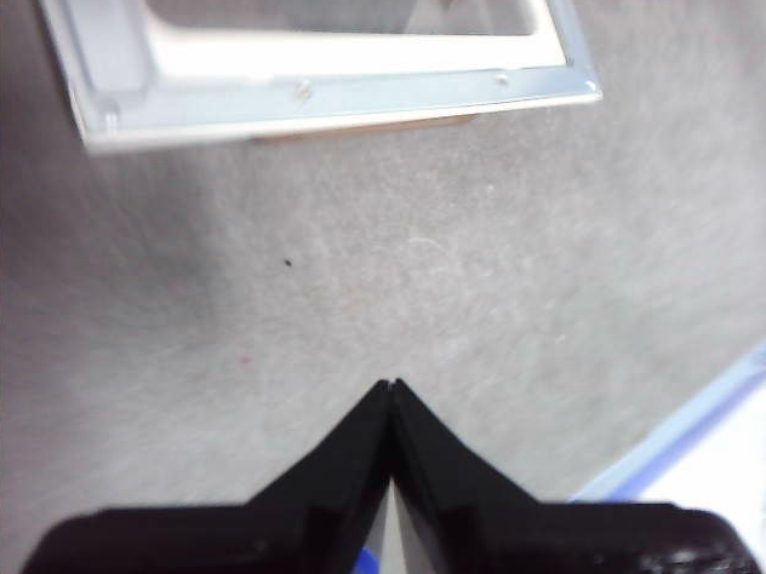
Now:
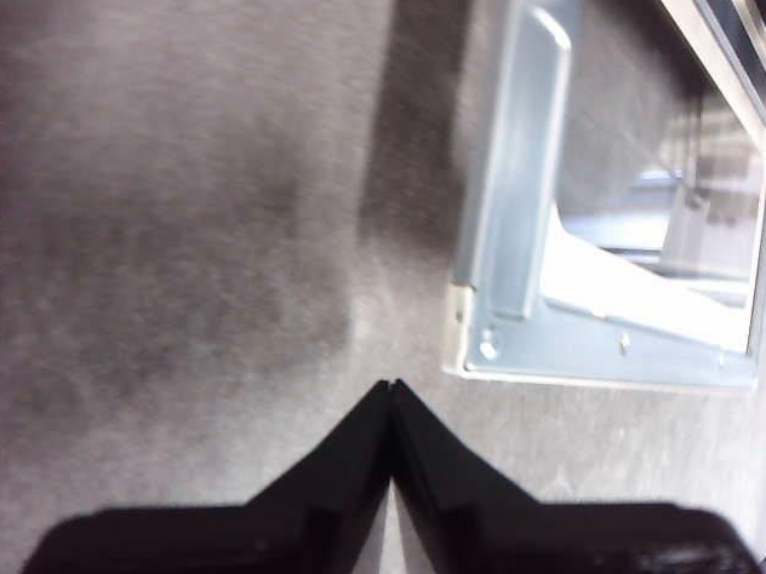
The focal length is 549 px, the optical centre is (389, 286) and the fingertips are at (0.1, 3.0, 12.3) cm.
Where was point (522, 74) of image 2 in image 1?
out of view
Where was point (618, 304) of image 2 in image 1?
[288, 65]
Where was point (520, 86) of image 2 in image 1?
out of view
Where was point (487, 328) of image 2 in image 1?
[104, 102]
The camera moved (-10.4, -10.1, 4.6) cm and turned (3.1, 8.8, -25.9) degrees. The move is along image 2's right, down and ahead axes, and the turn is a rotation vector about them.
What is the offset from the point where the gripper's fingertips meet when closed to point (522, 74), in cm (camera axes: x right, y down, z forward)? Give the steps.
Match in image 1: out of view, so can't triangulate
Estimated depth ~ 12.6 cm
Right of the camera = (x - centre x) * depth / focal length = (522 - 389) * 12.6 / 549 = 3.1 cm
Down from the camera = (y - centre y) * depth / focal length = (74 - 286) * 12.6 / 549 = -4.9 cm
From the fingertips = (right, down, depth) - fingertips = (3.1, -4.9, 12.6) - (0.1, 3.0, 12.3) = (3.0, -7.9, 0.3) cm
Would the fingertips close on that exact spot? no
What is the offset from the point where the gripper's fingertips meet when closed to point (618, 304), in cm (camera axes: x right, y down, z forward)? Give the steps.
Match in image 1: (288, 65)
Lens distortion: small
Corrected for the turn = (288, 65) rotated by (-3.1, -8.8, 25.9) degrees = (307, 52)
Parallax in x = 307 - 618 = -311 px
Pixels from centre = 307 - 389 = -82 px
Depth = (focal length * move right - pixels from centre * move ahead) / parallax = (549 * (-10.4) - (-82) * 4.6) / (-311) = (-5709.6 - (-377.2)) / (-311) = -5332.4 / (-311) = 17.1 cm
Right of the camera = (x - centre x) * depth / focal length = (618 - 389) * 17.1 / 549 = 7.1 cm
Down from the camera = (y - centre y) * depth / focal length = (304 - 286) * 17.1 / 549 = 0.6 cm
From the fingertips = (right, down, depth) - fingertips = (7.1, 0.6, 17.1) - (0.1, 3.0, 12.3) = (7.0, -2.4, 4.8) cm
Would the fingertips close on that exact spot? no
